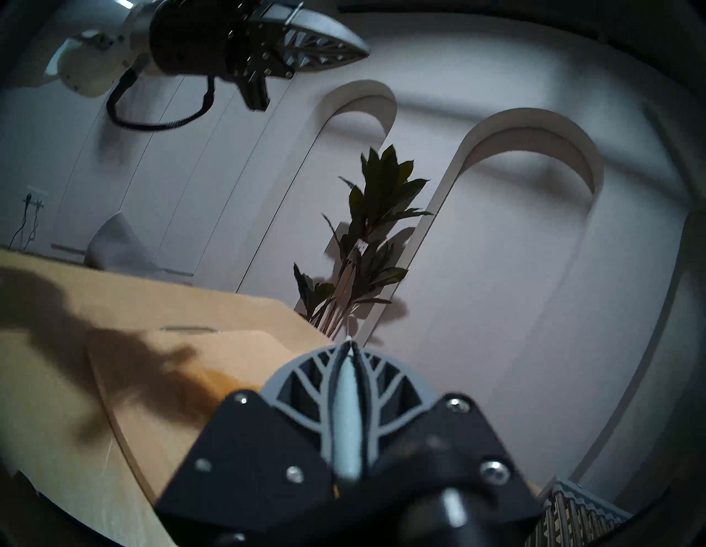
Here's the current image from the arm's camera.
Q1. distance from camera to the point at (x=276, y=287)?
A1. It's 2.18 m away.

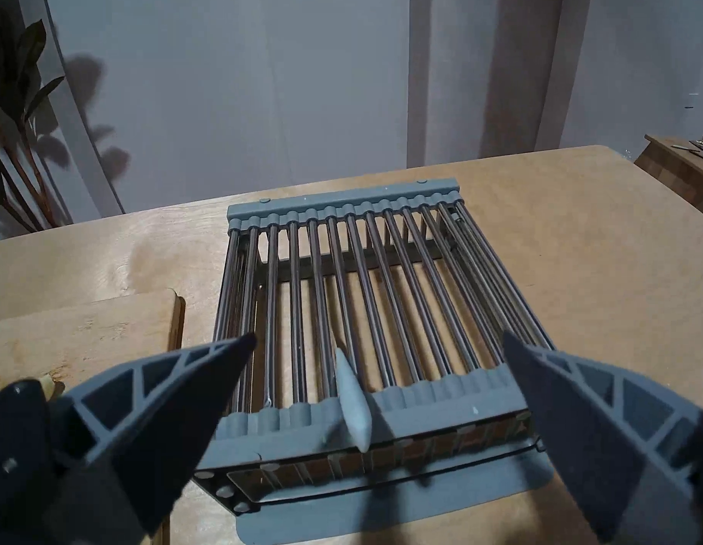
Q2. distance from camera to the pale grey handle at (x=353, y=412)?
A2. It's 0.15 m away.

